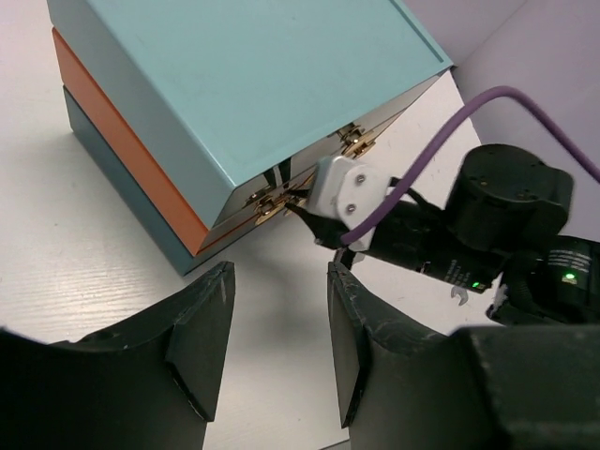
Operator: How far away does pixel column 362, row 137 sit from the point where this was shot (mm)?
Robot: 352 millimeters.
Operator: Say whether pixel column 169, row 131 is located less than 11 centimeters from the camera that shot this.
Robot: No.
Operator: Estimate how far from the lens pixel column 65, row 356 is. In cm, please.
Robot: 4.4 centimeters.
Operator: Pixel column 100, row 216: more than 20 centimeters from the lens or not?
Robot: Yes.
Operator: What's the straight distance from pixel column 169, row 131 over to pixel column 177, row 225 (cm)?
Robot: 11.4 centimeters.
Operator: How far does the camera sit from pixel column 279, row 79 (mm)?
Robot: 296 millimeters.
